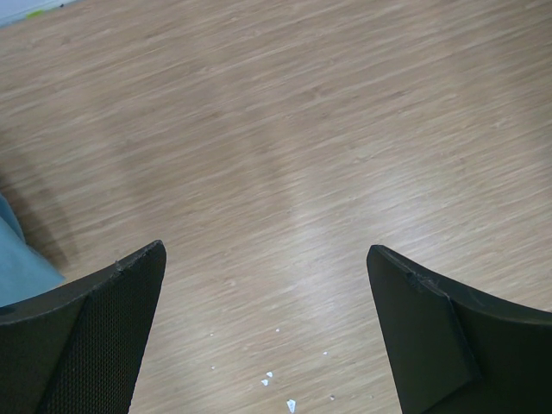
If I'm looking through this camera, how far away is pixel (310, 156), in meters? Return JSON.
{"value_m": 0.356}

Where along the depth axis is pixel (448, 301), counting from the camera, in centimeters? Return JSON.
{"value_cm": 8.5}

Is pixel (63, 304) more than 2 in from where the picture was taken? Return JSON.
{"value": true}

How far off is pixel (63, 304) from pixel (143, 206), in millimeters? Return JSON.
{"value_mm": 282}

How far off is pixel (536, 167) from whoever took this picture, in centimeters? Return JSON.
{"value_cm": 37.4}

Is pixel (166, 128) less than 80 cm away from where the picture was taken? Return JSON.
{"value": true}

